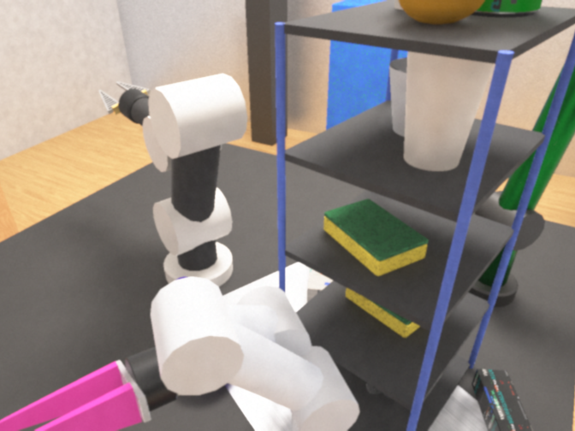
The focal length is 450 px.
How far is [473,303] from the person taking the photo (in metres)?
0.67

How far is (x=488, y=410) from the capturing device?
2.137ft

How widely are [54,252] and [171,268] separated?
0.32 m

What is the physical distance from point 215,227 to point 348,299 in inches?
12.14

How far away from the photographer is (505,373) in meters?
0.69

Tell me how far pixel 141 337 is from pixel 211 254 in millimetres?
207

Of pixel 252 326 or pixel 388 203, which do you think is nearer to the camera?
pixel 252 326

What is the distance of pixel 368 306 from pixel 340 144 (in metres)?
0.26

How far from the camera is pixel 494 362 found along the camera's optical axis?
2.479 ft

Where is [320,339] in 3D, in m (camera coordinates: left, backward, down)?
(-0.044, -0.608, 0.169)

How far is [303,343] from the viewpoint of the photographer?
1.562 feet

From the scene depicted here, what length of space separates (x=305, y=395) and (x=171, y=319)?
167 millimetres

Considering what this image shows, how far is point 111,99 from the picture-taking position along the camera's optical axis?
983mm

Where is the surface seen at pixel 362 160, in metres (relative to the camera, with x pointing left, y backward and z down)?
(-0.079, -0.473, -0.058)

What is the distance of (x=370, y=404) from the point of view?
2.215 feet

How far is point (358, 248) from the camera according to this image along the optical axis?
1.748 ft

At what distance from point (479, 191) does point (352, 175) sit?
0.12 metres

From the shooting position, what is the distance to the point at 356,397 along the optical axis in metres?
0.69

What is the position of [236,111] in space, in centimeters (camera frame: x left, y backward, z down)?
(7.9, -68.4, -16.0)
